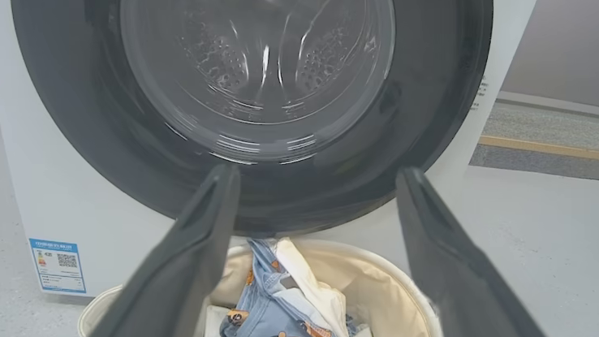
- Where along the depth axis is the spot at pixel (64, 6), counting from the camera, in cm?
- Maybe 38.5 cm.
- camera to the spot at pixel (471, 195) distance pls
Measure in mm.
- Maybe 1069 mm.
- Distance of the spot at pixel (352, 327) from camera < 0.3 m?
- no
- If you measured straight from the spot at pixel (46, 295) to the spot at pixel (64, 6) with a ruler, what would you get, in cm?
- Just about 52.3 cm.
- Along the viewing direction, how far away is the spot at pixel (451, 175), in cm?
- Estimated at 53.7 cm.
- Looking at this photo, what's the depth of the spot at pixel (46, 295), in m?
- Maybe 0.703 m.
